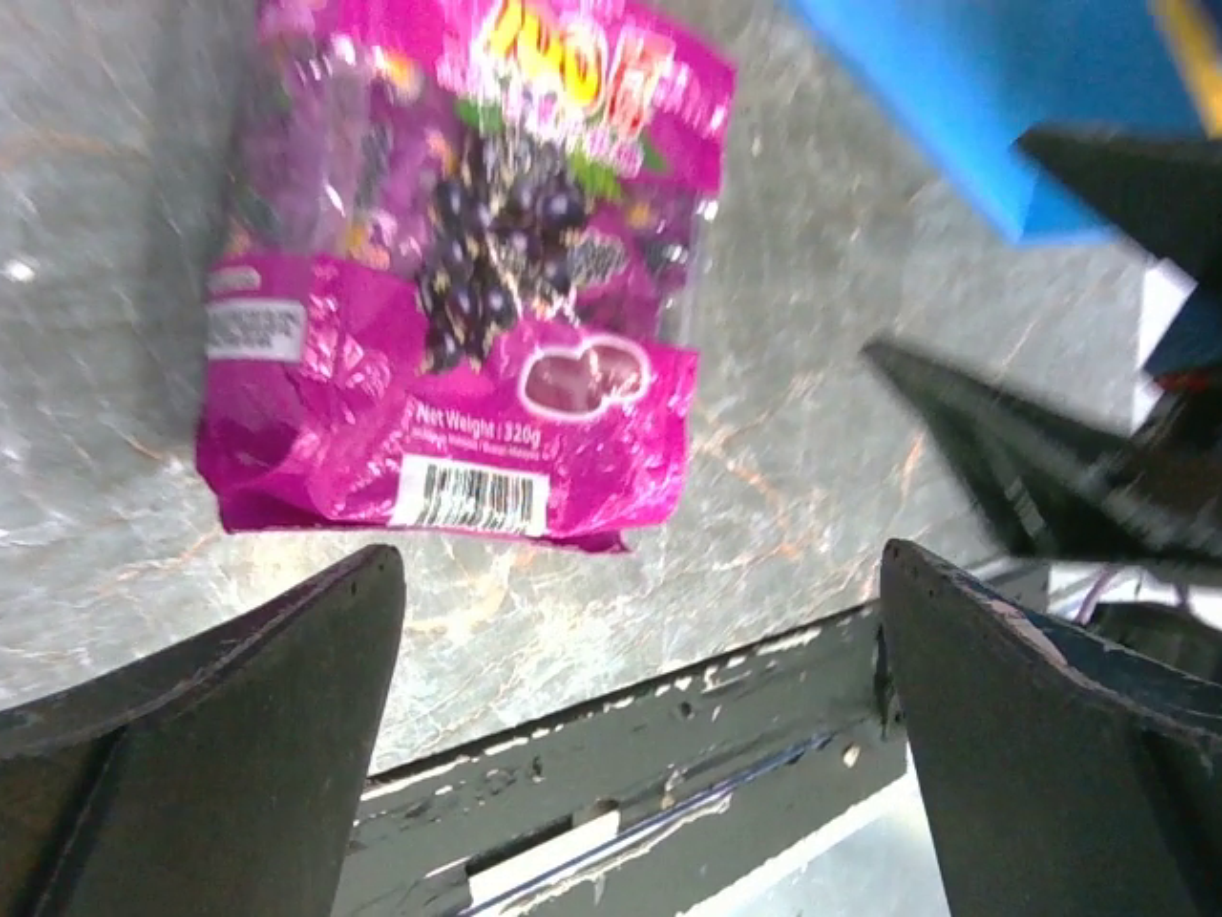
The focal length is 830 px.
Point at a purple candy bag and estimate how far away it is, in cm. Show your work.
Position in the image: (453, 367)
Opposite edges: (225, 253), (686, 281)
Apparent size = √((686 − 225)² + (281 − 253)²) = 462 px
True size ≈ 13.1 cm
Distance from the camera = focal length × true size / apparent size = 830 × 13.1 / 462 = 23.5 cm
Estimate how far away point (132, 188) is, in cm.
21.0
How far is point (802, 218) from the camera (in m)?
0.381
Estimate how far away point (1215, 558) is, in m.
0.181
